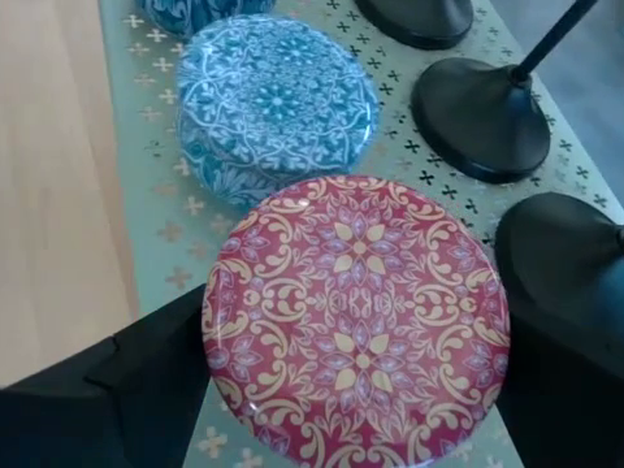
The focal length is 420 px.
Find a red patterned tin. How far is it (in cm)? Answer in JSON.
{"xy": [358, 319], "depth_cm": 8.2}
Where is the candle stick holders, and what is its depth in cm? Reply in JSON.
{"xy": [482, 117], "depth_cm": 18.2}
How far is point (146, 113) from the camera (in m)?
0.152
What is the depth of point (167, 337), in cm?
7.5
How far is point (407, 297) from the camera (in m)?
0.084
